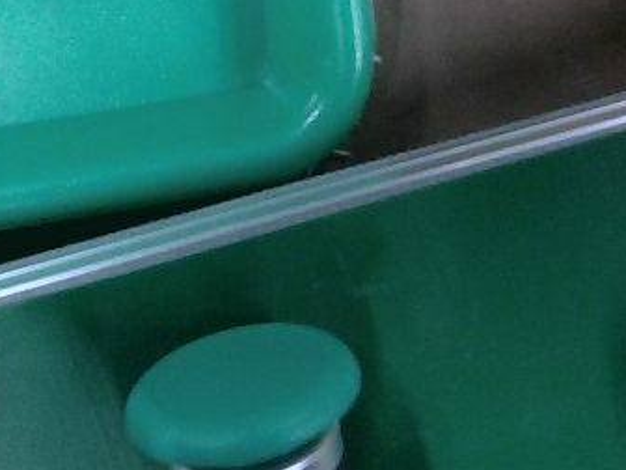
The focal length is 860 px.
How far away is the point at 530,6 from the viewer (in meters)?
0.223

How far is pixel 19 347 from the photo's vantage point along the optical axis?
0.515 ft

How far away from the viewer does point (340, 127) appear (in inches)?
7.81

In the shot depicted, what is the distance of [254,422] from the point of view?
0.145 metres

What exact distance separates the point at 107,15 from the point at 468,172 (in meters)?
0.101

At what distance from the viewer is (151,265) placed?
15.6cm

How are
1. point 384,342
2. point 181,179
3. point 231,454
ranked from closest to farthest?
1. point 231,454
2. point 384,342
3. point 181,179

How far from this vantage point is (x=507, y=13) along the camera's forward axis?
0.222 m

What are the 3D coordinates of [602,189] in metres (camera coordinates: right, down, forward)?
(0.054, -0.009, 0.164)

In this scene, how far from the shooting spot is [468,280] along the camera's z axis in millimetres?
165

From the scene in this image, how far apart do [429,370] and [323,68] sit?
73mm

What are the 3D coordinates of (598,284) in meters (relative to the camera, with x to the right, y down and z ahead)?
(0.055, 0.010, 0.168)

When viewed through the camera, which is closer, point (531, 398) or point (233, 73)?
point (531, 398)

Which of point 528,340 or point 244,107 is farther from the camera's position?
point 244,107

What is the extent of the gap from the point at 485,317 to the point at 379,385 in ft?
0.079

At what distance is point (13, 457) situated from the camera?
0.531 feet

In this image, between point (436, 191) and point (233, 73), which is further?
point (233, 73)

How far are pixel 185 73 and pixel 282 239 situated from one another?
7.4 centimetres

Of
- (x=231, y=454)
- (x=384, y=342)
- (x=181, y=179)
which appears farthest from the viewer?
(x=181, y=179)

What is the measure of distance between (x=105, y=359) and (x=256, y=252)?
0.113 ft

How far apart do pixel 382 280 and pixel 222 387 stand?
1.41 inches

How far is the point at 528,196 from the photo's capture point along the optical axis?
162mm

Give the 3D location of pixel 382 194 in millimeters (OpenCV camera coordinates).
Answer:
(13, -7, 159)
